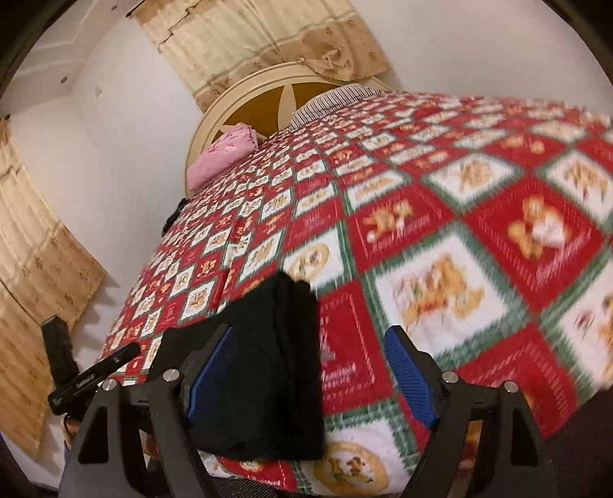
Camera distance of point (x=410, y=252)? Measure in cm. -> It's roughly 16.9 centimetres from the lens.
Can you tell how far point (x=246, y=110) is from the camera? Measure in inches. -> Approximately 58.8 inches.
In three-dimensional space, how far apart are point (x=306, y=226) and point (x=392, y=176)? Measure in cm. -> Around 13.4 centimetres, point to point.
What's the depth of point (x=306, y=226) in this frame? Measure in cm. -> Roughly 31.7 centimetres.
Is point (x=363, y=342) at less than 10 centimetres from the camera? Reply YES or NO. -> NO
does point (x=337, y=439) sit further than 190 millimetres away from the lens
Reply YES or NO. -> NO
